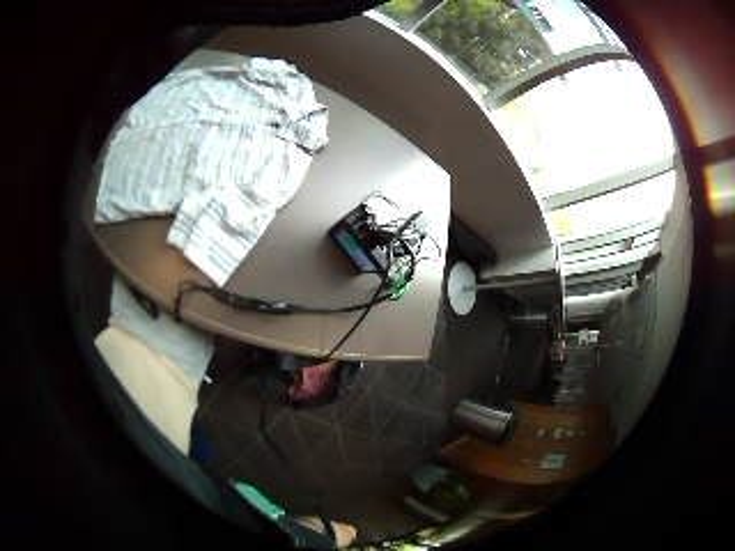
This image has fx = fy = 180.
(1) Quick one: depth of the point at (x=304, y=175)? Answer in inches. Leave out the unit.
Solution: 17.2
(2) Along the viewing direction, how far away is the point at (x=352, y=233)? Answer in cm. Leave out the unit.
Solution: 37.4
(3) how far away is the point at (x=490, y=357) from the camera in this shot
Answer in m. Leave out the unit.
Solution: 2.571
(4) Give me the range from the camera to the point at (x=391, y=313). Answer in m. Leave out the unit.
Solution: 0.541
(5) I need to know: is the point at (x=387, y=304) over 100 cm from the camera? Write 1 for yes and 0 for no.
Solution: 0
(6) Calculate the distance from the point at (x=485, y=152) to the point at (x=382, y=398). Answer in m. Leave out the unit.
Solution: 2.252
